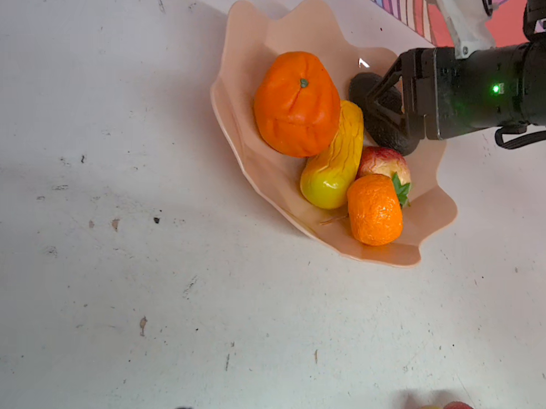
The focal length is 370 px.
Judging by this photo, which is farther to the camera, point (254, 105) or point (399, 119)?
point (399, 119)

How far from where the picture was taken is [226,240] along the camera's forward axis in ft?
0.995

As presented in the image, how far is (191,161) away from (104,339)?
5.15 inches

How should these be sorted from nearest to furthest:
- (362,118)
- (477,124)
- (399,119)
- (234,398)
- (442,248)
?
(234,398), (477,124), (399,119), (362,118), (442,248)

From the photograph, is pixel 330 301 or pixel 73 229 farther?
pixel 330 301

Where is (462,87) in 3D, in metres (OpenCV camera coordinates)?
(0.156, -0.092, 0.283)

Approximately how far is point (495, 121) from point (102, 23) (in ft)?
1.042

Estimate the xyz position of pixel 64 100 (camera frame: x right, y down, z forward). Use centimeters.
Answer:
(-13.1, -6.4, 29.9)

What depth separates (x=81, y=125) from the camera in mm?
296

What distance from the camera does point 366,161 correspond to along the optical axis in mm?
345

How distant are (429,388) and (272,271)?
185 millimetres

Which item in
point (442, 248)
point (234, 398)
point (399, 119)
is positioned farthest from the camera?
point (442, 248)

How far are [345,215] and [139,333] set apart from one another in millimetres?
179

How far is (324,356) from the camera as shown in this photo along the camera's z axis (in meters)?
0.296

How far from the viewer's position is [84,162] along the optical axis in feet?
0.940

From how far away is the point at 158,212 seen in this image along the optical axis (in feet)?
0.956

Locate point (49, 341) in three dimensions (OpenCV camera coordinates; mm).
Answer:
(-114, 70, 238)

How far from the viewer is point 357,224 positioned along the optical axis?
1.016 feet

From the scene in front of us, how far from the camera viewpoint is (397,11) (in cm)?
61.6

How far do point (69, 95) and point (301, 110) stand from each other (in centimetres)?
15.5

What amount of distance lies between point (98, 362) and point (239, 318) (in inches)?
3.28

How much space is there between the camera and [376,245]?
310 mm

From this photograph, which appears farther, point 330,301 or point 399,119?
point 399,119
